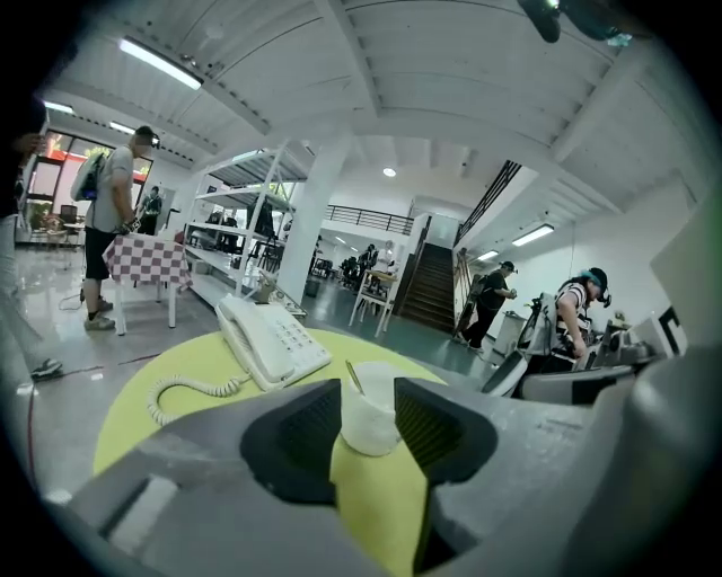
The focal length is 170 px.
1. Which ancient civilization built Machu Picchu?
Machu Picchu was built by the Inca civilization.
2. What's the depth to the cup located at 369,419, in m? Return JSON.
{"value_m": 0.14}
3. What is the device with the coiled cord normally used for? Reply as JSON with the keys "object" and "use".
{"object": "telephone", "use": "making and receiving voice calls"}
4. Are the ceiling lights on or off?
They are on.
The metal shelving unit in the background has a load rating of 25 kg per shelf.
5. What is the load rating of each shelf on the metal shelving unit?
Each shelf is rated for 25 kg.
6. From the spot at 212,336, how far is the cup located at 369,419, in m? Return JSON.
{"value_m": 0.32}
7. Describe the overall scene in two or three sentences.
A gripper reaches over a yellow surface in a large, bright indoor space with white walls and a white ceiling. Several people wearing caps and backpacks stand around the room among tables and shelves. A staircase leads up to a railed upper level in the background.
